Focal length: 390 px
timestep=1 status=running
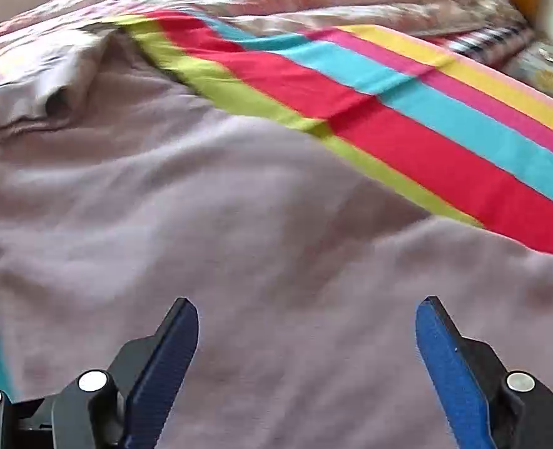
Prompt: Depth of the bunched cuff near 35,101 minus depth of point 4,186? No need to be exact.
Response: About 5 centimetres further away.

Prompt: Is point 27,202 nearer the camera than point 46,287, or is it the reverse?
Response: Point 46,287 sits closer.

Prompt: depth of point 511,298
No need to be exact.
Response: Approximately 17 centimetres.

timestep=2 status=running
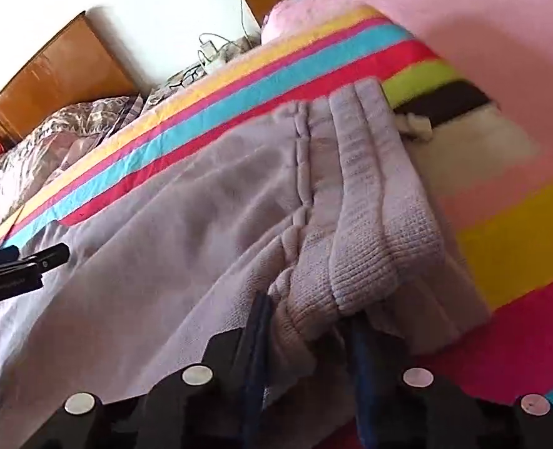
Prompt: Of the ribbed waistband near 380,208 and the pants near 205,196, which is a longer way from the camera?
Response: That would be the pants.

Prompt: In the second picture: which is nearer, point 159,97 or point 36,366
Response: Point 36,366 is the nearer one.

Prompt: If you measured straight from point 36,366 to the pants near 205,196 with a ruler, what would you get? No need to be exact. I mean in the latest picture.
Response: It's about 19 centimetres.

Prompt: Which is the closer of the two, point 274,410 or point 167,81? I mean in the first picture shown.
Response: That's point 274,410.

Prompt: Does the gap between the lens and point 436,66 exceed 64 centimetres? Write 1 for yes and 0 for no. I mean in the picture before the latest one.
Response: 0

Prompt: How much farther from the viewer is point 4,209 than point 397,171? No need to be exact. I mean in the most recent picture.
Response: That's about 121 centimetres.

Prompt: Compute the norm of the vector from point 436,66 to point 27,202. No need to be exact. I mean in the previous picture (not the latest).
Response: About 41 centimetres.

